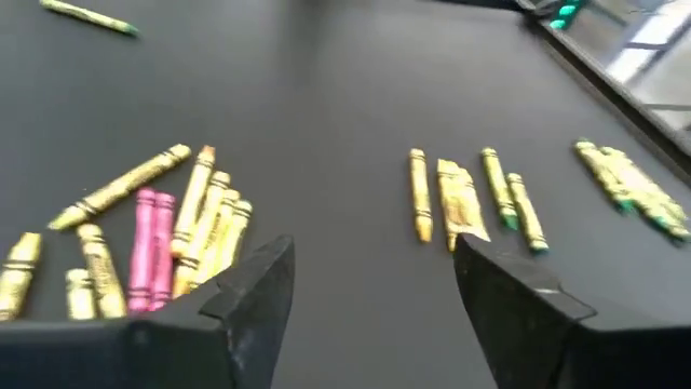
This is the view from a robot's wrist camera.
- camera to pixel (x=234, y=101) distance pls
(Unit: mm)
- 309 mm
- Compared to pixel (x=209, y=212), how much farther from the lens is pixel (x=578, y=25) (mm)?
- 2769 mm
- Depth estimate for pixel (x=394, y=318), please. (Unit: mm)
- 214 mm
